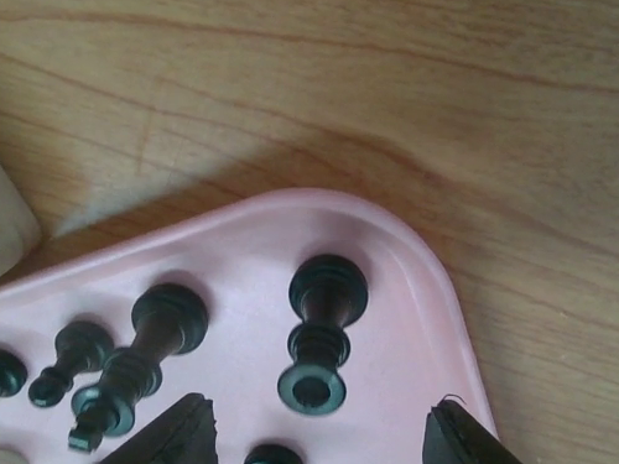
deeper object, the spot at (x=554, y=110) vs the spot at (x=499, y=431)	The spot at (x=499, y=431).
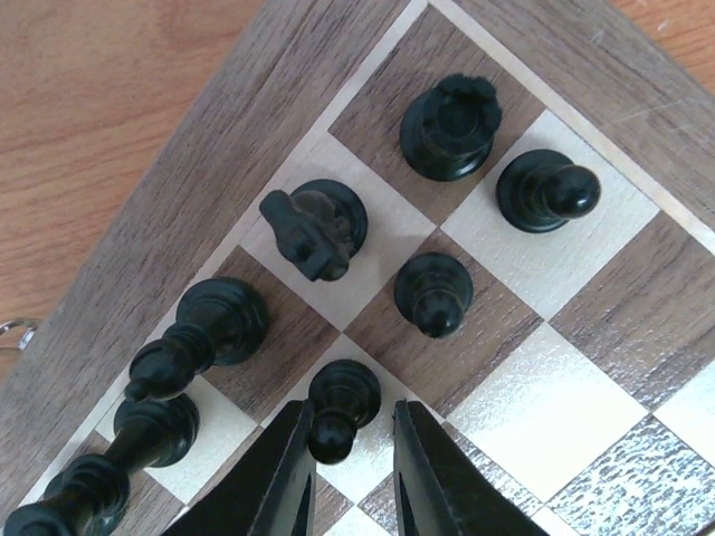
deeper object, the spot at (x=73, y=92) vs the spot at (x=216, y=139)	The spot at (x=73, y=92).
